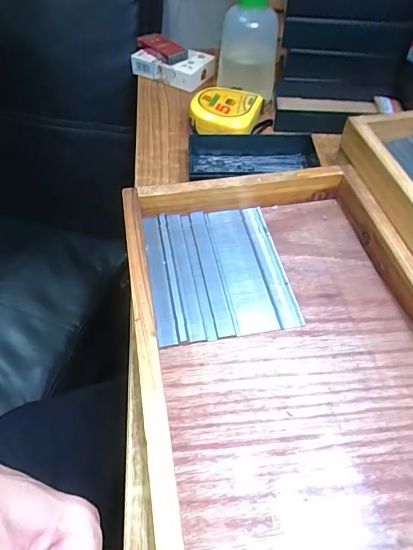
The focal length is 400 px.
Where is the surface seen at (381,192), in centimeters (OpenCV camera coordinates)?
(14.0, -6.6, 32.5)

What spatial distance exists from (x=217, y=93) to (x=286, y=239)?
19.1 cm

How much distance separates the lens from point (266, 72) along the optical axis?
0.45m

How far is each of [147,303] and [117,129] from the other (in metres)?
0.56

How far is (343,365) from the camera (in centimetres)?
26.7

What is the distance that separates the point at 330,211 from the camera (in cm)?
36.2

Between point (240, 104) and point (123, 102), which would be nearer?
point (240, 104)

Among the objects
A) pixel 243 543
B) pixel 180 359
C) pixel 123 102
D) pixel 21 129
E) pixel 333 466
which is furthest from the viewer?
pixel 21 129

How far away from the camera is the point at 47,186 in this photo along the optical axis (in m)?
0.94

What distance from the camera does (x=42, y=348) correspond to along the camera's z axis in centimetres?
68.6

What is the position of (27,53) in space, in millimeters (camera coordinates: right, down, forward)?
(-357, -443, 809)

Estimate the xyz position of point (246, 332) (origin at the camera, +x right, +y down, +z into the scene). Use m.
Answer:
(0.028, 0.040, 0.281)

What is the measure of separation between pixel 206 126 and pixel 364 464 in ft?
1.06

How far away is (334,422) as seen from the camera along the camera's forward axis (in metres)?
0.24

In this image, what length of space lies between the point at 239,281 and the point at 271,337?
0.171 ft

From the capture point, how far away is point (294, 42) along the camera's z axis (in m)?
0.43

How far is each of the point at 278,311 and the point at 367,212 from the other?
0.362 feet

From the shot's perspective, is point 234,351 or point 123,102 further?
point 123,102

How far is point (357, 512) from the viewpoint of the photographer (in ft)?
0.70

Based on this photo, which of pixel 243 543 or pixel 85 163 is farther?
pixel 85 163

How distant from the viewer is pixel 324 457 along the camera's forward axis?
231 millimetres

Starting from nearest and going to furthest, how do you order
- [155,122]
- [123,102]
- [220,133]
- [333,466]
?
[333,466]
[220,133]
[155,122]
[123,102]

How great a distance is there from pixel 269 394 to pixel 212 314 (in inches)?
2.65
